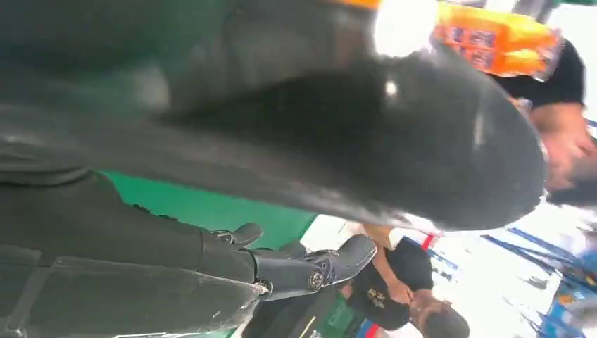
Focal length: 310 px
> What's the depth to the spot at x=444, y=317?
Approximately 1.23 m.
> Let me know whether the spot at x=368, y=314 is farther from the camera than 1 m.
Yes.
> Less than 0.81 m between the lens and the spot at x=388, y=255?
No.
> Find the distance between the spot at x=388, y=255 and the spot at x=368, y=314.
Straight line: 0.34 m.
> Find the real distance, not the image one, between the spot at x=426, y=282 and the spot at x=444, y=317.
0.24 m or so.
